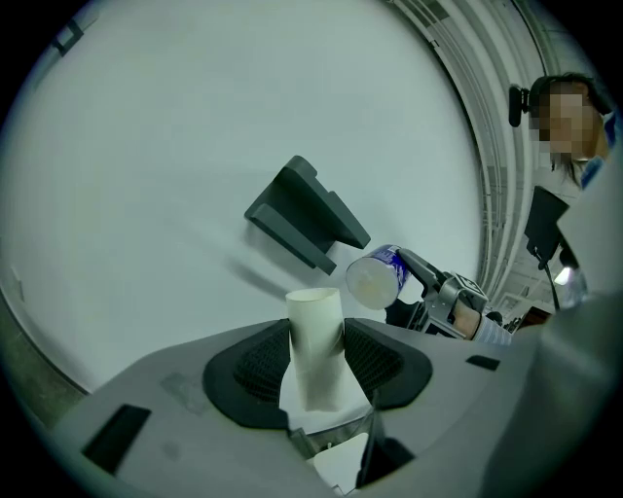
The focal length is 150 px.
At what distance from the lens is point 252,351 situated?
0.056m

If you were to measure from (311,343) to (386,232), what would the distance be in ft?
1.185

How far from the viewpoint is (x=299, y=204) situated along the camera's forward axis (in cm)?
25.4

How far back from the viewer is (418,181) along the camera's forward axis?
394 mm

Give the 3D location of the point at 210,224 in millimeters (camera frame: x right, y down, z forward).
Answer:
(-163, -38, 203)

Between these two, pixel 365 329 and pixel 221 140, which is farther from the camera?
pixel 221 140

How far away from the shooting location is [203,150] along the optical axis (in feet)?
0.562

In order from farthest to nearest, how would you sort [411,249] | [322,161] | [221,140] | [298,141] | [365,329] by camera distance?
[411,249] > [322,161] > [298,141] > [221,140] > [365,329]

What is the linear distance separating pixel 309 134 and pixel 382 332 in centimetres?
30.8

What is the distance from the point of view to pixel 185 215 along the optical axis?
0.183 metres

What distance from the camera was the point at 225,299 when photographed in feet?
0.772

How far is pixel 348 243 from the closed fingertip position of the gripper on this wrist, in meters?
0.172

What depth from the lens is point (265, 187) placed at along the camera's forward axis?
8.91 inches

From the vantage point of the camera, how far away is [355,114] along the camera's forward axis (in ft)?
0.850

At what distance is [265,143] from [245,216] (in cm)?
12.8

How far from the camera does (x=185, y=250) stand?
19.2 cm

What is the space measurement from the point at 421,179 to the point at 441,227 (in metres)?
0.286

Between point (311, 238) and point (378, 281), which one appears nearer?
point (378, 281)

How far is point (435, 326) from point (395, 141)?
17.35 inches

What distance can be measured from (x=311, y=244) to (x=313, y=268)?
113 mm

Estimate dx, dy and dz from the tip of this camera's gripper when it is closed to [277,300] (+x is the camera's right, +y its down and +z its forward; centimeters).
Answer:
(-8.0, 5.1, 17.1)

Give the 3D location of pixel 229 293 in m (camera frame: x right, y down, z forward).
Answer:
(-0.152, 0.081, 0.237)

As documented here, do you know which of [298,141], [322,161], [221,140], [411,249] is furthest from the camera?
[411,249]

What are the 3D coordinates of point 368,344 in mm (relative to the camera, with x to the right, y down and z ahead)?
(29, 52, 68)

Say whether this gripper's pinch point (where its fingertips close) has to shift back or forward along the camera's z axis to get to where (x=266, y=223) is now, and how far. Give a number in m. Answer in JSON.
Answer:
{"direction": "forward", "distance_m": 0.063}

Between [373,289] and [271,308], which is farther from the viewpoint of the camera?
[271,308]

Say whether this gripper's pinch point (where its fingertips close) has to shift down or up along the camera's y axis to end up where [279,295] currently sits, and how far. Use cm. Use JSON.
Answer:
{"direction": "down", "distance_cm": 4.0}
